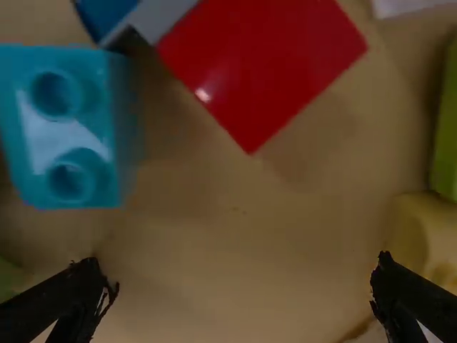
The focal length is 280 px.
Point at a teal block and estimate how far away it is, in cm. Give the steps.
Position in the image: (68, 128)
Edge pixels: (68, 48), (68, 208)
Apparent size = 208 - 48 = 160 px
Physical size ≈ 3.3 cm
Depth = focal length · physical size / apparent size = 280 · 3.3 / 160 = 5.8 cm
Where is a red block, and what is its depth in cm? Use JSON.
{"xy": [264, 61], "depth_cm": 5.6}
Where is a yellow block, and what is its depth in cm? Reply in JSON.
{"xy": [422, 239], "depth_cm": 9.7}
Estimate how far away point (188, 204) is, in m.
0.093
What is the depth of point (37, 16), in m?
0.069
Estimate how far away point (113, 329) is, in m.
0.105
